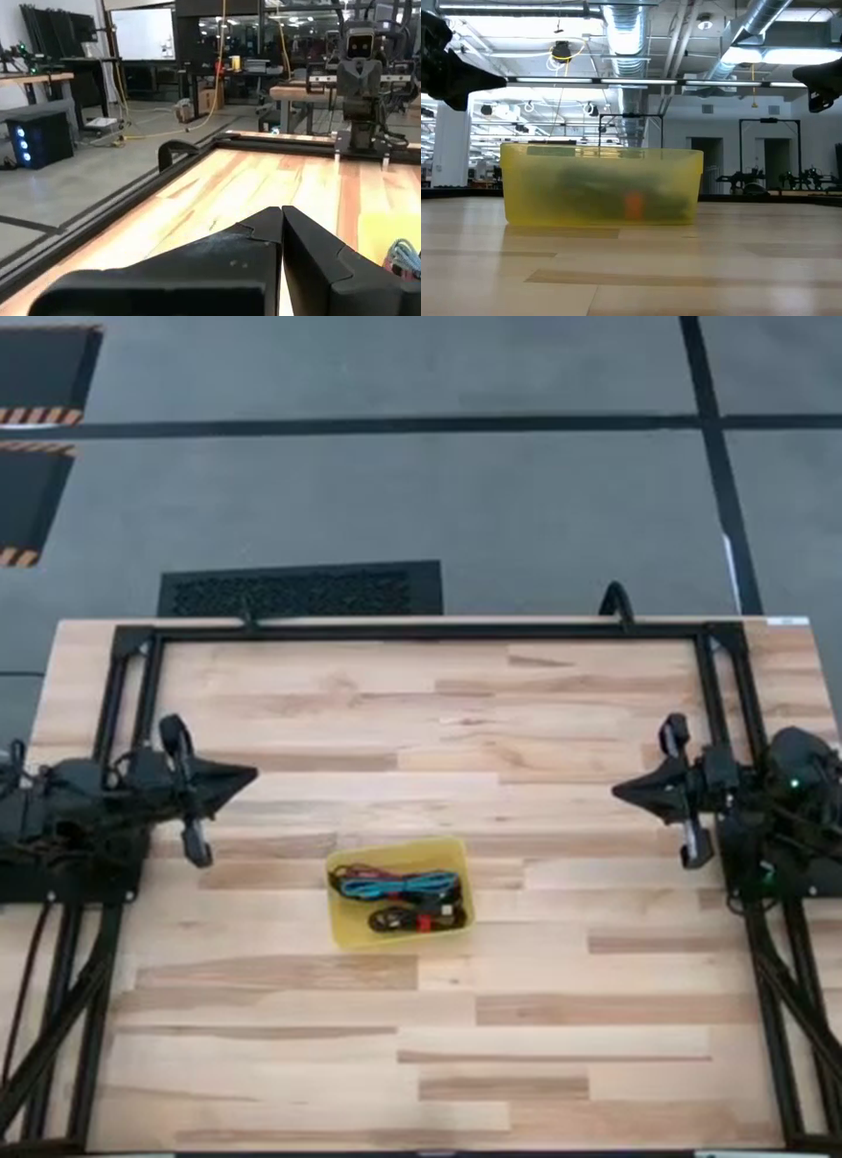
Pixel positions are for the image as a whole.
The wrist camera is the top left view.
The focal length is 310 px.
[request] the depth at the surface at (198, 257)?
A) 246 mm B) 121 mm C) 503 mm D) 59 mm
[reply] D
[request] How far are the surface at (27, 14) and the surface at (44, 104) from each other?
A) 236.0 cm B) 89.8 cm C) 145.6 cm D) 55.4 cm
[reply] C
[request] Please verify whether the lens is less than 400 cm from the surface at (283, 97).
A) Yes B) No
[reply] A
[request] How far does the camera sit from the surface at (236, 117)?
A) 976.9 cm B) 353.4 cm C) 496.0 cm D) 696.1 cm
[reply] C
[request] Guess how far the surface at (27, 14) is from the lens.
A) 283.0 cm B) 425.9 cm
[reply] B
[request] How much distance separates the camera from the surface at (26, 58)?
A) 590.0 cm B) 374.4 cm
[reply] B
